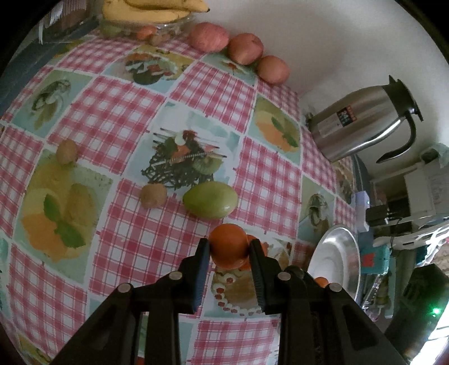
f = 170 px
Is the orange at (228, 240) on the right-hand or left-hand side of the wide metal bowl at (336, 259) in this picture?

left

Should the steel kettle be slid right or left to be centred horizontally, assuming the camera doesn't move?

left

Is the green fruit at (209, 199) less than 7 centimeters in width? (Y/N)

Y

